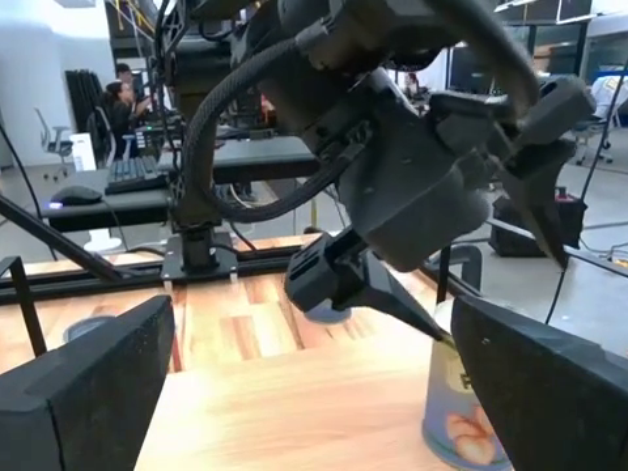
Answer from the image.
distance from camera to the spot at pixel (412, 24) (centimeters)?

14.9 cm.

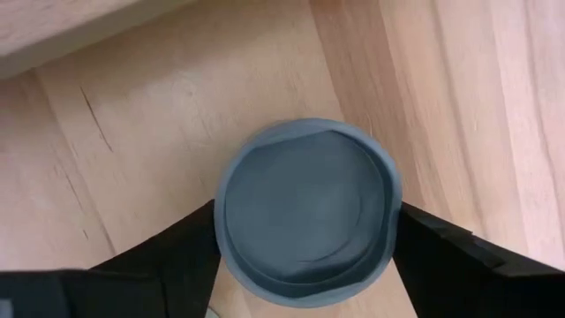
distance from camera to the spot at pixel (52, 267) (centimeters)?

11.6 cm.

